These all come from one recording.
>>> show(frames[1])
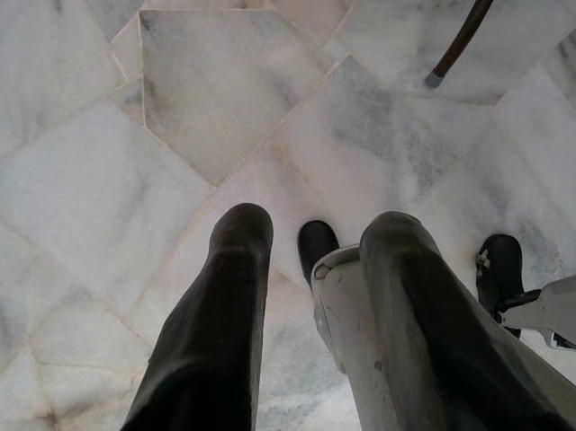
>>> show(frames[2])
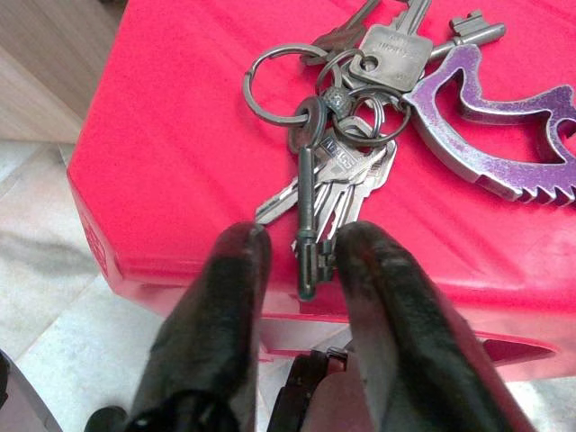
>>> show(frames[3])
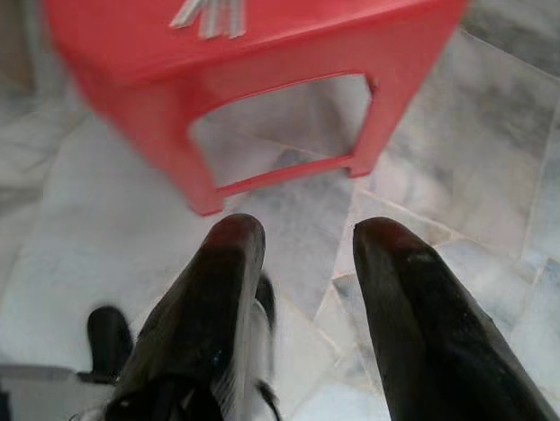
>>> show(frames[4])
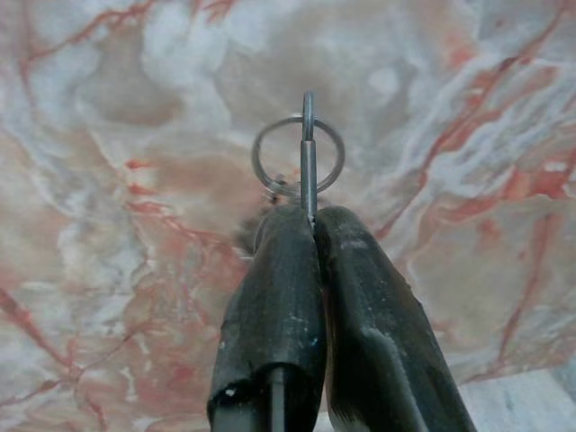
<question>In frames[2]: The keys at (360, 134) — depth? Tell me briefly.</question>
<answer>The keys at (360, 134) sit 0.116 m from the camera.</answer>
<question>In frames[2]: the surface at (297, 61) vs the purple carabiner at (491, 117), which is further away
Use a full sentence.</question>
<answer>Ranking the surface at (297, 61) and the purple carabiner at (491, 117) by depth, the farther comes out as the surface at (297, 61).</answer>
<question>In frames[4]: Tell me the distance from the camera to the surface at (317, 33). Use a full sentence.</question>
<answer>Looking through the camera, the surface at (317, 33) is about 0.248 m away.</answer>
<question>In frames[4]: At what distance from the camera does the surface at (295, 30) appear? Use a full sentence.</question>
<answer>From where the picture was taken, the surface at (295, 30) is about 0.245 m away.</answer>
